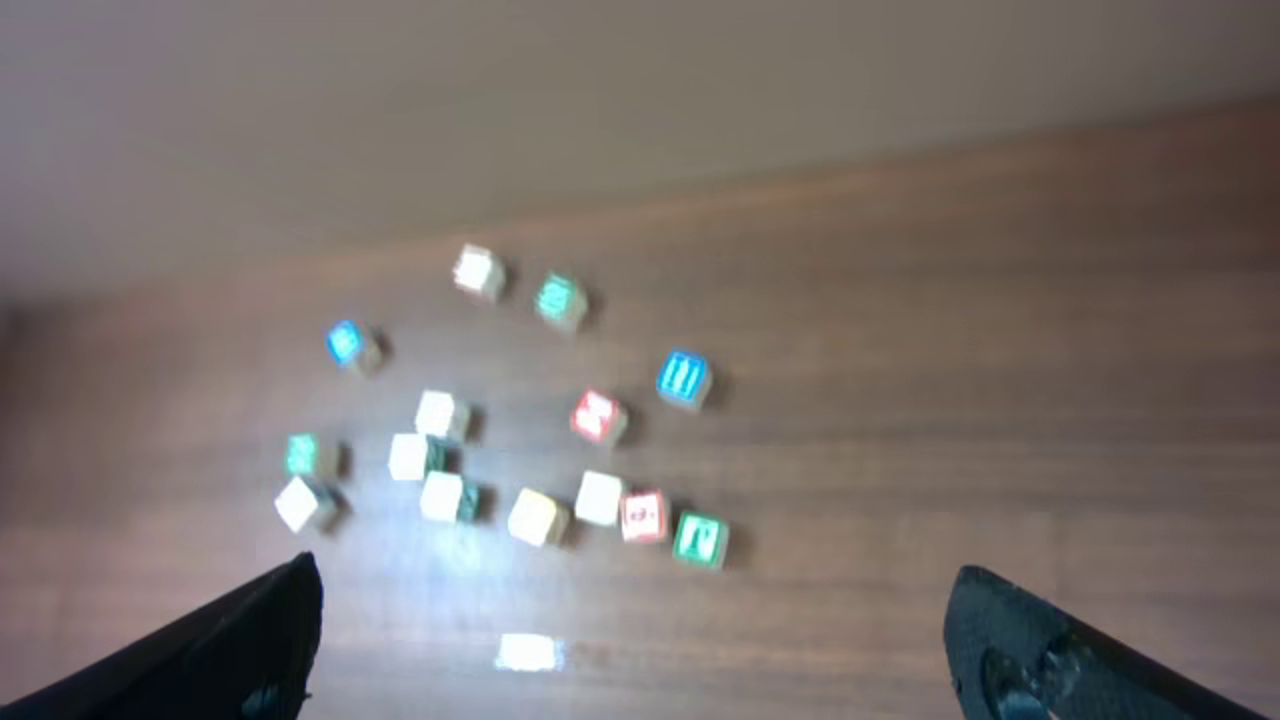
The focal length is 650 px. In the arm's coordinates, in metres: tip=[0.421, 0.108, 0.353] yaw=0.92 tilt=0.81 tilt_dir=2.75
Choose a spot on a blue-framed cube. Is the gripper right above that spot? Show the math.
Blue-framed cube: pixel (687, 369)
Going straight down, the gripper lands at: (776, 597)
Gap right in the image ≈ -0.055 m
Gap up in the image ≈ 0.159 m
Image right, in the arm's axes = (cos(yaw), sin(yaw)) = (cos(0.92), sin(0.92)) = (0.606, 0.796)
Image up, in the arm's axes = (-sin(yaw), cos(yaw)) = (-0.796, 0.606)
Move = gap right · image right + gap up · image up = -0.055 · (0.606, 0.796) + 0.159 · (-0.796, 0.606) = (-0.160, 0.053) m
Goal = tip + move = (0.421, 0.108) + (-0.160, 0.053) = (0.261, 0.161) m
Length of the move = √((-0.160)² + 0.053²) = 0.169 m
Lined up (within 0.02 m)? 0.169 ≥ 0.02, so no
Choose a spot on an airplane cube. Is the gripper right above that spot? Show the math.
Airplane cube: pixel (603, 489)
Going straight down, the gripper lands at: (776, 597)
Gap right in the image ≈ -0.117 m
Gap up in the image ≈ 0.073 m
Image right, in the arm's axes = (cos(yaw), sin(yaw)) = (cos(0.92), sin(0.92)) = (0.606, 0.796)
Image up, in the arm's axes = (-sin(yaw), cos(yaw)) = (-0.796, 0.606)
Move = gap right · image right + gap up · image up = -0.117 · (0.606, 0.796) + 0.073 · (-0.796, 0.606) = (-0.129, -0.049) m
Goal = tip + move = (0.421, 0.108) + (-0.129, -0.049) = (0.292, 0.059) m
Length of the move = √((-0.129)² + (-0.049)²) = 0.138 m
Lined up (within 0.02 m)? 0.138 ≥ 0.02, so no
